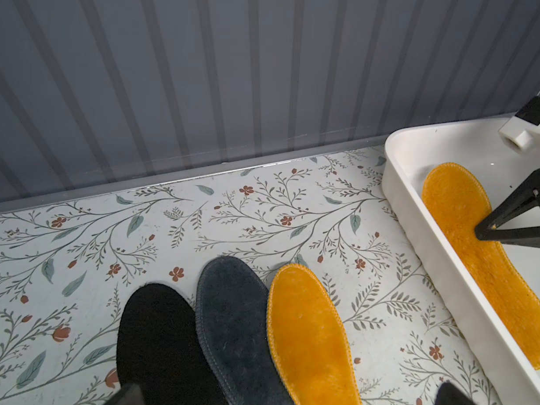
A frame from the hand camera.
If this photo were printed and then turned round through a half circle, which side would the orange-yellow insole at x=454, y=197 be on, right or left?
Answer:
left
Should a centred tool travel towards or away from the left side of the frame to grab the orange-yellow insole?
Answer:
away from
